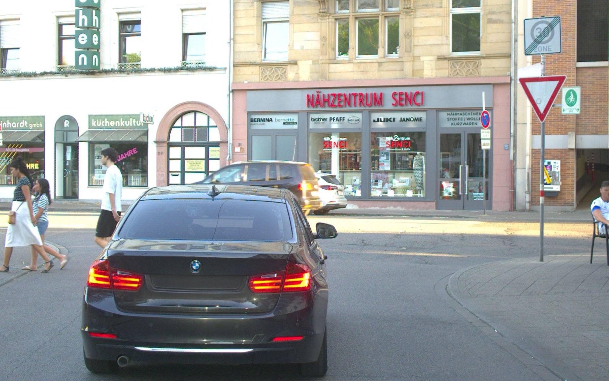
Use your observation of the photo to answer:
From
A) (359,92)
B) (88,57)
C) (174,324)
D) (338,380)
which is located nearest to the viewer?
(174,324)

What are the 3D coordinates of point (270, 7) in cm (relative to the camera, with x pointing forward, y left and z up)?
(4087, 121, 669)

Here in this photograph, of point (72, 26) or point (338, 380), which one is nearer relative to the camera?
point (338, 380)

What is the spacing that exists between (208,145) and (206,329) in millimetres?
35092

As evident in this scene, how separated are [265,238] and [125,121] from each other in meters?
36.2

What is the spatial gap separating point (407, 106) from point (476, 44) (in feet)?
23.0

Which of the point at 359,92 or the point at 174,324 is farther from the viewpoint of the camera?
the point at 359,92

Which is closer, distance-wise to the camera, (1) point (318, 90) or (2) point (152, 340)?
(2) point (152, 340)

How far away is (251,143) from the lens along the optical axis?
4108cm

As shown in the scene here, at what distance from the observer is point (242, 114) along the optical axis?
4109 cm

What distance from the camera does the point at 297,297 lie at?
23.5 ft

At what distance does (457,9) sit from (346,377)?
31379mm

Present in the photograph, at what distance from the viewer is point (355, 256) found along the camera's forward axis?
62.5 feet

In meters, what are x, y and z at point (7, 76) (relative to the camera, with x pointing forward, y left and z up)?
(45.01, 12.23, 4.51)

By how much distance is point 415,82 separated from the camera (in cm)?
3849

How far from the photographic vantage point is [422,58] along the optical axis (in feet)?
127

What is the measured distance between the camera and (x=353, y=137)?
39639 millimetres

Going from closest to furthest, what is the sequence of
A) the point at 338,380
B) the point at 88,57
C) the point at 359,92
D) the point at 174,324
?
the point at 174,324
the point at 338,380
the point at 359,92
the point at 88,57

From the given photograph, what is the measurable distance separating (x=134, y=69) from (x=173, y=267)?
3653cm

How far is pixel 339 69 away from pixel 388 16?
257cm

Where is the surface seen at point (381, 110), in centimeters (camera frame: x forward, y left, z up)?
(3918, -284, 273)

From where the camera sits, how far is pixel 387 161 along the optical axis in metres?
42.4

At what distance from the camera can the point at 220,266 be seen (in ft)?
23.1
